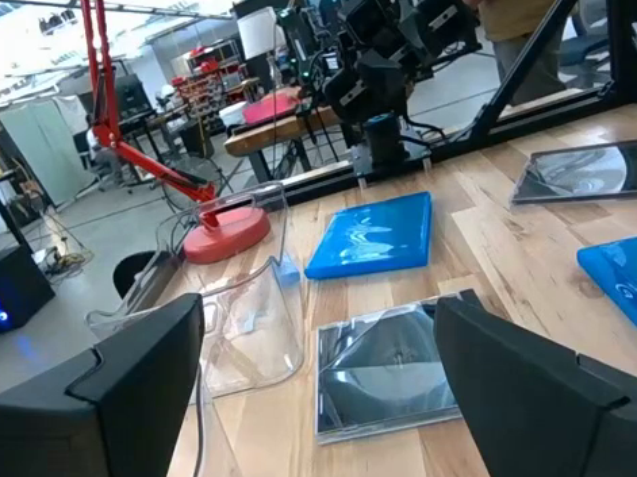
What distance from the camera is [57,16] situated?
4733mm

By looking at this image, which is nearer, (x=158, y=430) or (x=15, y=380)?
(x=158, y=430)

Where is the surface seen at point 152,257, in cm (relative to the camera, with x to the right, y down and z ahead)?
(-26.0, 3.0, 66.6)

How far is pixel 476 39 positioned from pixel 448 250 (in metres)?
0.26

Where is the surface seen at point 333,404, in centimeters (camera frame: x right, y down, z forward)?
(1.1, 12.4, 32.5)

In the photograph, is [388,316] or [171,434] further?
[388,316]

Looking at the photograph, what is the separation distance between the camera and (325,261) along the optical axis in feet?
1.67

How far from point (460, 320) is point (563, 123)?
2.360 ft

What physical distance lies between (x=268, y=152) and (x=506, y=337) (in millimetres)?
2141

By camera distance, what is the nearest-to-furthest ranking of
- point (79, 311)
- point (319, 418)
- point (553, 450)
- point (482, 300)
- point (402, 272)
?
point (553, 450), point (319, 418), point (482, 300), point (402, 272), point (79, 311)

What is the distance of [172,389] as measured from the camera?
0.268 ft

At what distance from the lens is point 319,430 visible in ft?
1.01

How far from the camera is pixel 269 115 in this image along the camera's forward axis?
198.3 cm

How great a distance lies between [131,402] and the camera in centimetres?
6.4

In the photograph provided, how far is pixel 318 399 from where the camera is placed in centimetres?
33.4

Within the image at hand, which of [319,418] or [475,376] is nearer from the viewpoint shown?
[475,376]

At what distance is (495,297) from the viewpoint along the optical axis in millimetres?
379

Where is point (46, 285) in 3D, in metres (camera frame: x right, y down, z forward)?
(-2.199, 0.383, 3.373)

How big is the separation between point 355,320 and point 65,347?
8.842ft

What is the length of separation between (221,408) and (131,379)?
1.064 ft

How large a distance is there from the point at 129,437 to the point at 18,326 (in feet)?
12.41

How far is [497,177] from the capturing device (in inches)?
23.52

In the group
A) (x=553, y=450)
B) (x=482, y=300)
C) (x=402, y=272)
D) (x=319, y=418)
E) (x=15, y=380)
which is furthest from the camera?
(x=15, y=380)
